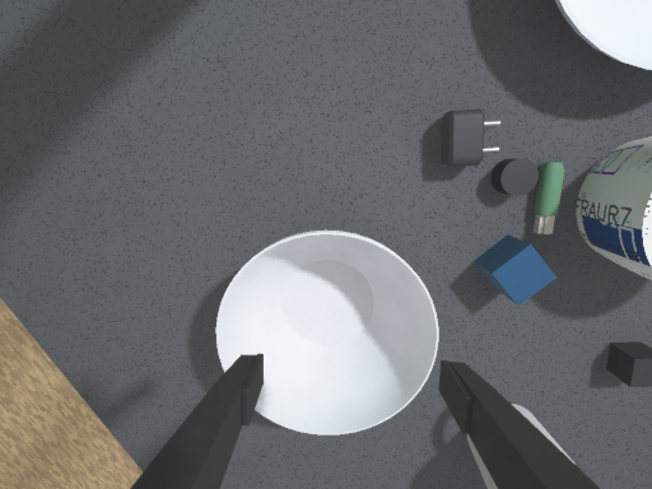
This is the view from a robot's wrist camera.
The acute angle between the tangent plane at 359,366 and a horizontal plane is 49 degrees.
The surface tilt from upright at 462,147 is 90 degrees.
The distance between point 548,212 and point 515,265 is 0.053 meters.
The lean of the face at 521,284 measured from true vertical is 90 degrees.
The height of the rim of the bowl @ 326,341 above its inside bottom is 0.065 meters.
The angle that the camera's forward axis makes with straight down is 13 degrees.
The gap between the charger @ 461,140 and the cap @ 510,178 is 0.010 meters.
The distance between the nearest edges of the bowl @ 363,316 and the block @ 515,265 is 0.057 meters.
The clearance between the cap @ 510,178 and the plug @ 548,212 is 0.008 meters.
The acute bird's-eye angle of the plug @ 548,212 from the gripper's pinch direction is 88 degrees.
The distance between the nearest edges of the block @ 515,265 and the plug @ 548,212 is 0.016 meters.
